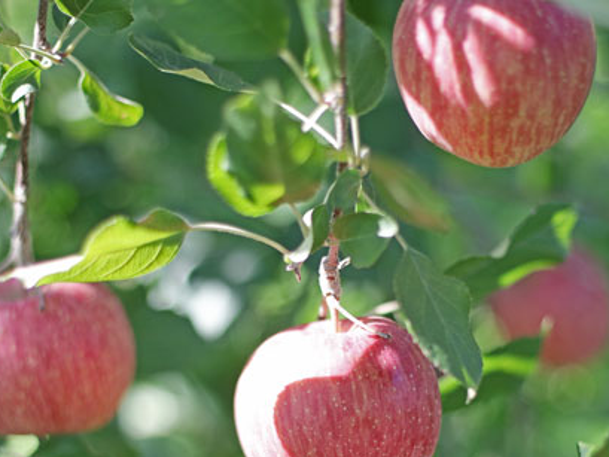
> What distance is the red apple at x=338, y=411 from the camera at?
673 mm
